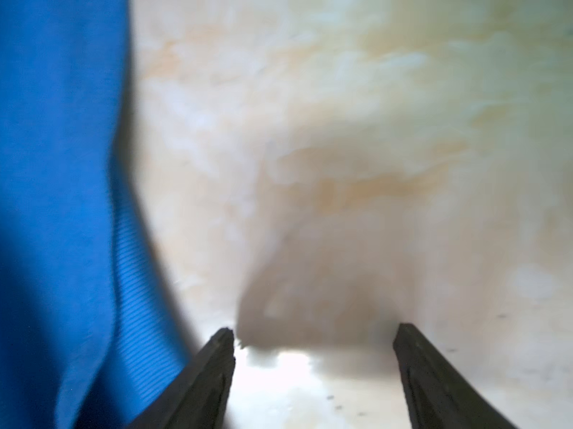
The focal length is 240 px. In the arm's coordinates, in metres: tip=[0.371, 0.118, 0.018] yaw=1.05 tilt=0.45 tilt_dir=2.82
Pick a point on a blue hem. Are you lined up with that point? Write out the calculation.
Blue hem: pixel (41, 186)
Spot straight below the gripper: (312, 340)
Gap right in the picture ≈ -0.109 m
Gap up in the picture ≈ 0.060 m
Picture right, in the arm's axes = (cos(yaw), sin(yaw)) = (cos(1.05), sin(1.05)) = (0.498, 0.867)
Picture up, in the arm's axes = (-sin(yaw), cos(yaw)) = (-0.867, 0.498)
Move = gap right · picture right + gap up · picture up = -0.109 · (0.498, 0.867) + 0.060 · (-0.867, 0.498) = (-0.106, -0.065) m
Target = tip + move = (0.371, 0.118) + (-0.106, -0.065) = (0.265, 0.053) m
Length of the move = √((-0.106)² + (-0.065)²) = 0.124 m
Lined up (within 0.02 m)? 0.124 ≥ 0.02, so no
